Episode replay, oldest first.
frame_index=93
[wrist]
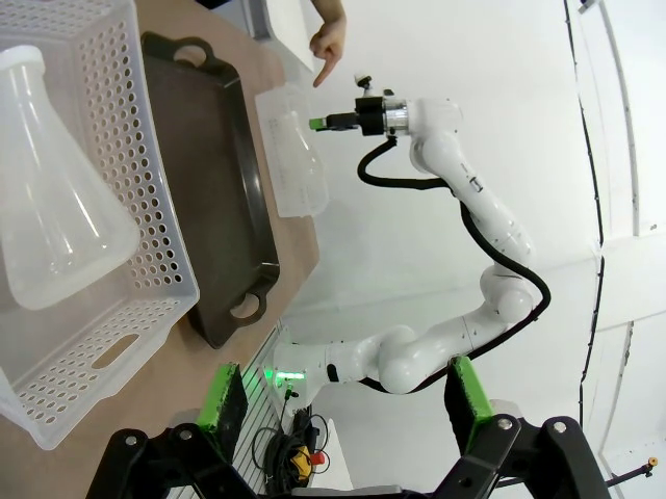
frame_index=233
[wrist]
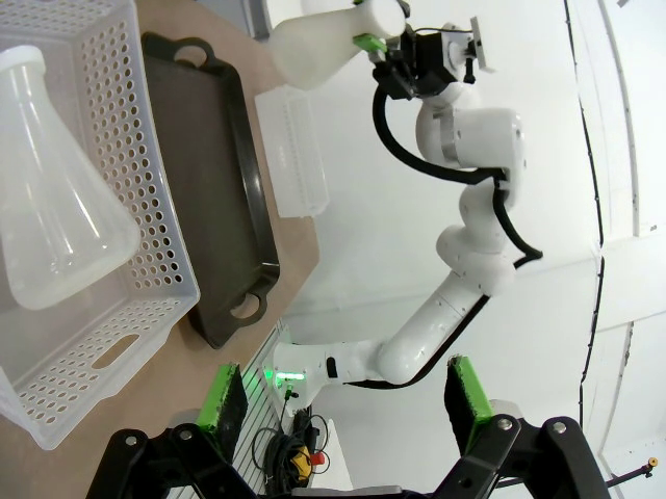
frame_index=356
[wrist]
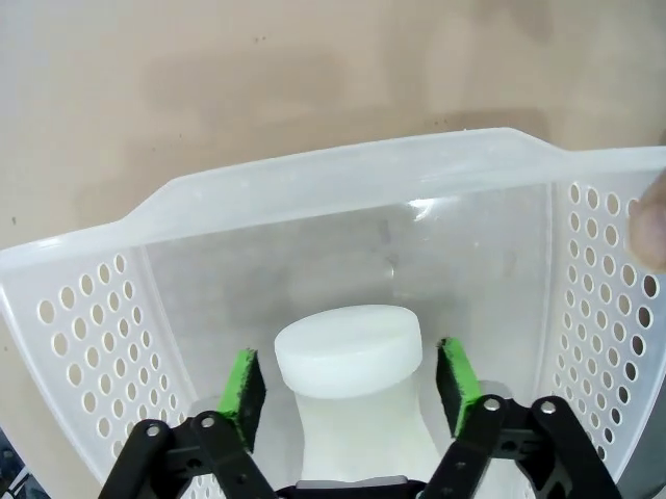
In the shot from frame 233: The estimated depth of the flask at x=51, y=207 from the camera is 181 millimeters.
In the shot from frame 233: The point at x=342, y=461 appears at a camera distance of 1441 millimeters.
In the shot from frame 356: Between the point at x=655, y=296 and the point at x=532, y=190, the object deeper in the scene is the point at x=532, y=190.
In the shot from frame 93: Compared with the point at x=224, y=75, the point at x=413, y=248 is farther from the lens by 1249 millimeters.
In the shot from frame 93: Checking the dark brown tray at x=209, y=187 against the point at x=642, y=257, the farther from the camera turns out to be the point at x=642, y=257.
